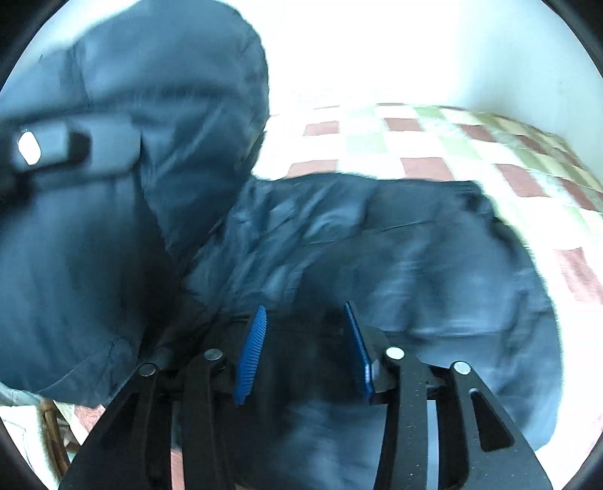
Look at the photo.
1. Can you tell me which is farther away, the surface at (330, 63) or the surface at (375, 155)?
the surface at (330, 63)
2. Can you tell me which is farther away, the surface at (447, 151) or the surface at (343, 125)?
the surface at (343, 125)
3. Can you tell me which is farther away, the surface at (331, 141) or the surface at (364, 370)?
the surface at (331, 141)
4. So how far is the surface at (330, 63) from the surface at (364, 370)?
Just about 79.9 centimetres.
5. Compute the depth of the surface at (294, 163) in camera coordinates.
Somewhere near 41.0 centimetres.
